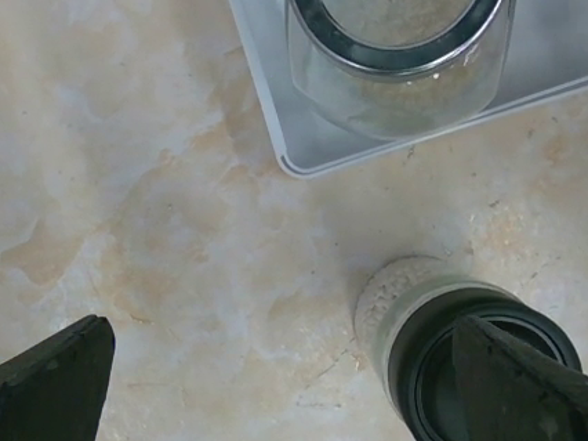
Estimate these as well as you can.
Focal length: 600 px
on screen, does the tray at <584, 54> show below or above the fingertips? Above
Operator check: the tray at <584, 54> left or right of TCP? right
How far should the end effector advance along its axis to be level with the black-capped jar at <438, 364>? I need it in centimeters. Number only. 1.8
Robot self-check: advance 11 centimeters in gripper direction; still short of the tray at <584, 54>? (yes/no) Yes
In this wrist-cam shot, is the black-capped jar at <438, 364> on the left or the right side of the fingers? right
